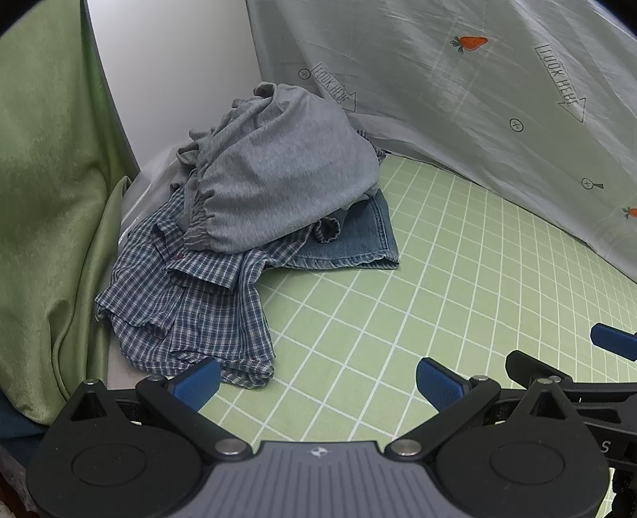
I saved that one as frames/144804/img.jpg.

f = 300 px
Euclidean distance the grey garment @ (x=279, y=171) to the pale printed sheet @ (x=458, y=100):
41.3 cm
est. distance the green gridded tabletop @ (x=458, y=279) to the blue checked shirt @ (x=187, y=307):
34.5 cm
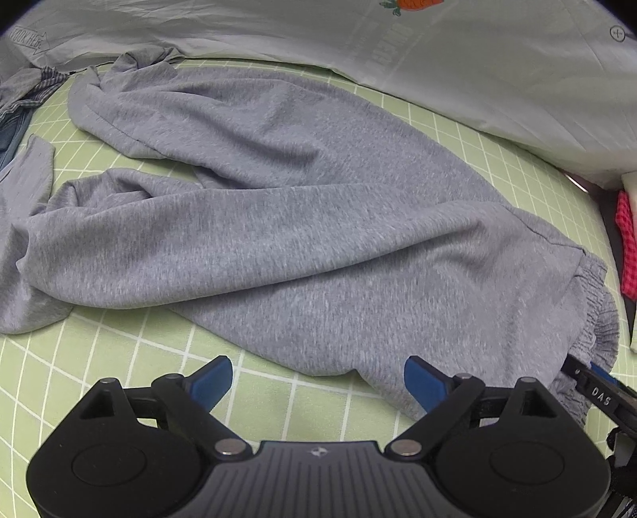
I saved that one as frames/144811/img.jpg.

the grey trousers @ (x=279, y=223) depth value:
19.7 cm
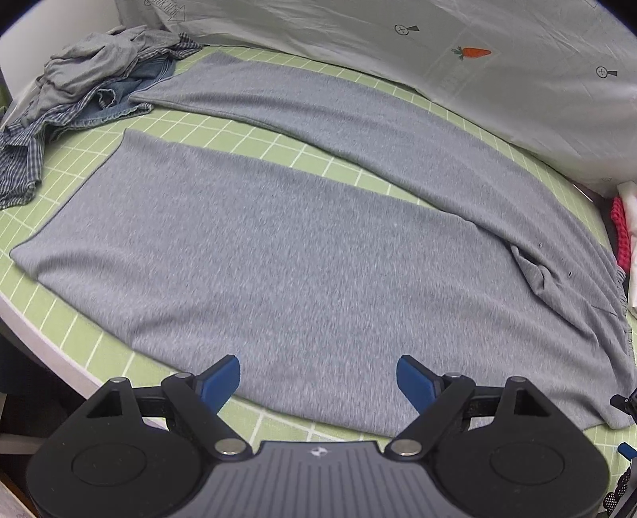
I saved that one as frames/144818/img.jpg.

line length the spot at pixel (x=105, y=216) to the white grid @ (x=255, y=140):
20.2 cm
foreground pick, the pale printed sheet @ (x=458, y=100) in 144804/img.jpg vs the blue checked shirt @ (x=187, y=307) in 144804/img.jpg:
The blue checked shirt
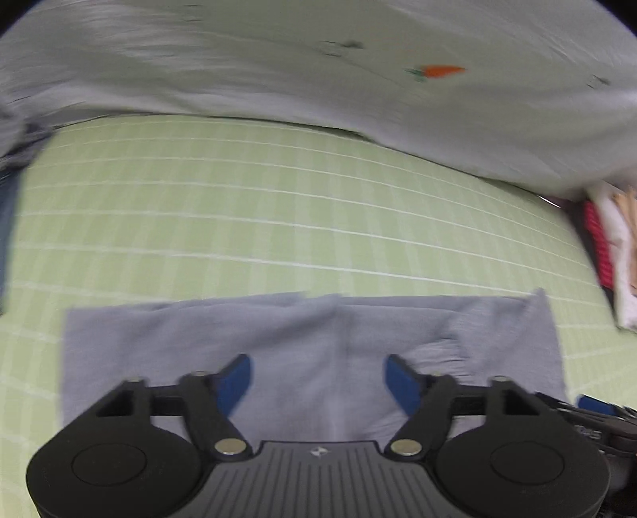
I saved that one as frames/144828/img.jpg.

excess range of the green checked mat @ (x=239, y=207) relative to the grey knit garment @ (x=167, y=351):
10.1 cm
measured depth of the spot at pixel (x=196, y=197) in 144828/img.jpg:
27.0 cm
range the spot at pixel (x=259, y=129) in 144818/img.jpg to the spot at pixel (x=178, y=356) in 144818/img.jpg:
30.0 cm
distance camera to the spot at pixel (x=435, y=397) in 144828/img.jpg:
8.2 cm
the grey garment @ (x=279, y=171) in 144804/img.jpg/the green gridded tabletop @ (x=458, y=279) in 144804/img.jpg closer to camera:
The grey garment
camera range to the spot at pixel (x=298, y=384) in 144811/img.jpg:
18.4 cm
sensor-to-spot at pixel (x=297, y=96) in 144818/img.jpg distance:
39.8 cm
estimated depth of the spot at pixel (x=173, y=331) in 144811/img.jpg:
18.2 cm
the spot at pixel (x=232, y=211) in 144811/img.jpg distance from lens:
19.2 cm
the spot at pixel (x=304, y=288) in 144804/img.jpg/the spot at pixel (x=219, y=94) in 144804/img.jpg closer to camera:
The spot at pixel (x=304, y=288) in 144804/img.jpg
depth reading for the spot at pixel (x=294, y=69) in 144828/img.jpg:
31.1 cm
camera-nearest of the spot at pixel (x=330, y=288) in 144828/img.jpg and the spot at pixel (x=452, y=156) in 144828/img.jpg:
The spot at pixel (x=330, y=288) in 144828/img.jpg
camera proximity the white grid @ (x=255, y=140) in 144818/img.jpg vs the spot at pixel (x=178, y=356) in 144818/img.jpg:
The spot at pixel (x=178, y=356) in 144818/img.jpg
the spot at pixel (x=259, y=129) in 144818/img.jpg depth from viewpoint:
34.6 cm
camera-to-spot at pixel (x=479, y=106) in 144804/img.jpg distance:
42.4 cm
